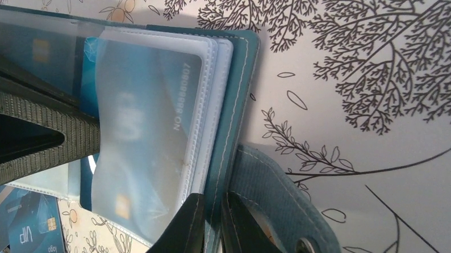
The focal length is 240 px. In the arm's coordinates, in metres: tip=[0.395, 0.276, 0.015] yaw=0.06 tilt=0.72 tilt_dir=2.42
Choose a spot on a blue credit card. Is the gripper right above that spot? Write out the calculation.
Blue credit card: at (35, 233)
Going straight down, the gripper lands at: (216, 205)
Error right in the picture ≈ -0.166 m
Error up in the picture ≈ -0.050 m
Picture right, in the arm's axes = (cos(yaw), sin(yaw)) = (cos(0.06), sin(0.06)) = (0.998, 0.060)
Picture up, in the arm's axes = (-sin(yaw), cos(yaw)) = (-0.060, 0.998)
Move = error right * picture right + error up * picture up = -0.166 * (0.998, 0.060) + (-0.050) * (-0.060, 0.998) = (-0.163, -0.060) m
New position = tip + move = (0.395, 0.276) + (-0.163, -0.060) = (0.232, 0.216) m
Length of the move = sqrt((-0.163)^2 + (-0.060)^2) = 0.174 m
Lined up (within 0.02 m)? 0.174 >= 0.02, so no
